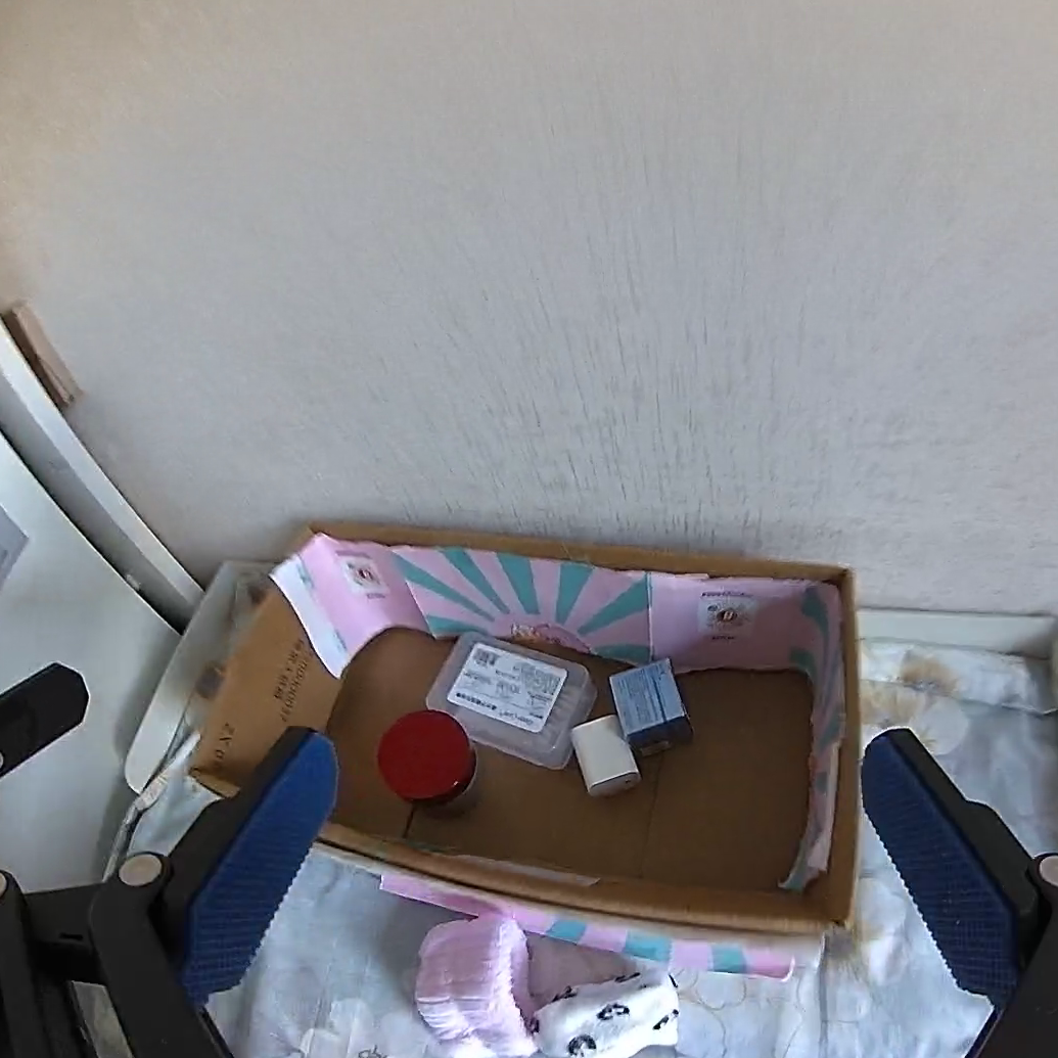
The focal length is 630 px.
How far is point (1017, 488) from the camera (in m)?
0.251
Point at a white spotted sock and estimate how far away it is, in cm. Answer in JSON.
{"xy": [608, 1019], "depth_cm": 23.4}
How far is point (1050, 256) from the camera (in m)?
0.165
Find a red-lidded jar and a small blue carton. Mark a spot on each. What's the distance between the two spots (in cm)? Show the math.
Red-lidded jar: pixel (428, 764), depth ≈ 31.9 cm
Small blue carton: pixel (649, 706), depth ≈ 32.8 cm
Difference across the image ≈ 12.2 cm
Depth difference = 32.8 − 31.9 = 0.9 cm
Distance = √(difference across the image² + depth difference²) = √(12.2² + 0.9²) = 12.2 cm
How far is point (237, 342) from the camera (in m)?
0.273
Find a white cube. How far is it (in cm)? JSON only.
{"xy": [605, 757], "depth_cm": 32.7}
